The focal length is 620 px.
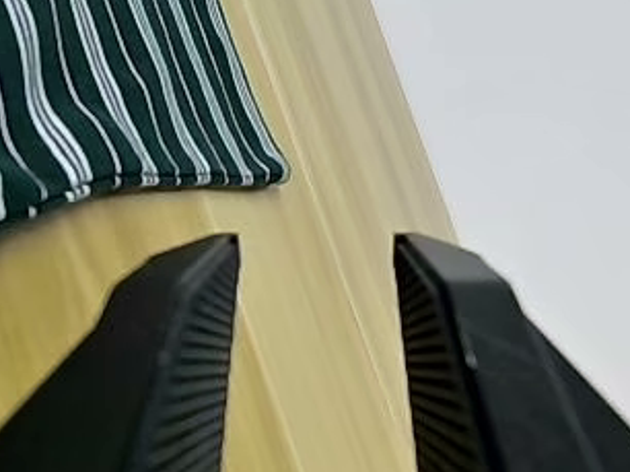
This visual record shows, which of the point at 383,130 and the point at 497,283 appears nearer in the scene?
the point at 497,283

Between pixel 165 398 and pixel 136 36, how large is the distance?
23.3 cm

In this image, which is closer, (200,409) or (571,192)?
(200,409)

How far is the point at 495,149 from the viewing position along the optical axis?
63.3 cm

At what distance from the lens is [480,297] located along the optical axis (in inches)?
2.96

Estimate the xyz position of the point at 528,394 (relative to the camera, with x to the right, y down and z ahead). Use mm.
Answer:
(21, 16, 66)

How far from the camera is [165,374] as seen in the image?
2.54 inches

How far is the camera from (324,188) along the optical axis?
1.341 ft

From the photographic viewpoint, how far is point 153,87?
0.26m

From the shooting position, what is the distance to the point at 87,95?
0.705 ft

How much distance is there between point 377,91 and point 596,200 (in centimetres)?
23.1

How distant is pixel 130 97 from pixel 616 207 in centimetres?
51.2

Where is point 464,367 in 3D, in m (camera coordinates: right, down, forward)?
(0.015, 0.013, 0.067)

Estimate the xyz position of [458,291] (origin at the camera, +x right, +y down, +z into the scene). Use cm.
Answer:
(1.7, 0.6, 7.5)

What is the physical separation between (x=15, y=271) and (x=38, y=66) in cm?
7.1

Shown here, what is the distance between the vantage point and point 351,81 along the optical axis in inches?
20.59

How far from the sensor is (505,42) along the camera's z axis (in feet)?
2.01

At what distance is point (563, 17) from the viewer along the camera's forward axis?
0.60m

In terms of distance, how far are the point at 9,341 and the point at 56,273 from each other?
2.8 cm

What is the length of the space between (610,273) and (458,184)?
161 mm

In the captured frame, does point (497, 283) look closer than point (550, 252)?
Yes
